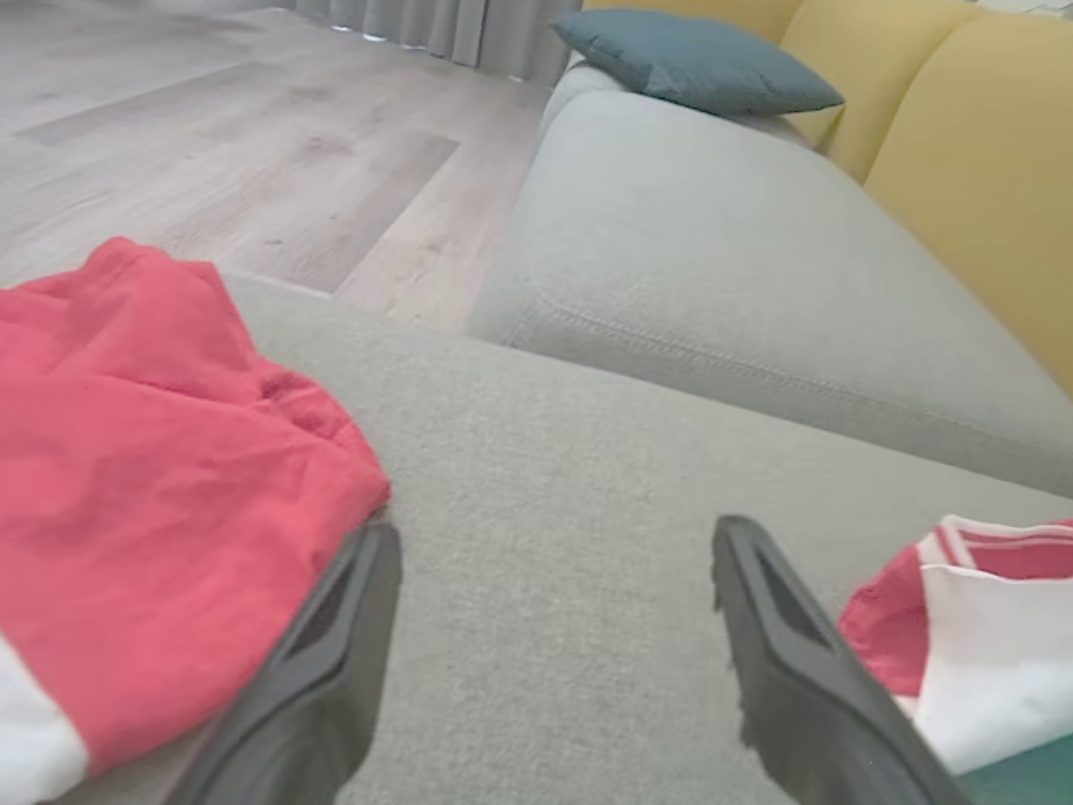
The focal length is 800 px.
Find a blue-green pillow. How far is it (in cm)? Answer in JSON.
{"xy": [699, 64], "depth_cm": 155.6}
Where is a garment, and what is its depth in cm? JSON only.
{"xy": [64, 503], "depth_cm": 20.9}
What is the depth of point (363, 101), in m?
2.415
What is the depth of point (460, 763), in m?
0.218
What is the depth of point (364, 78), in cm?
264.5
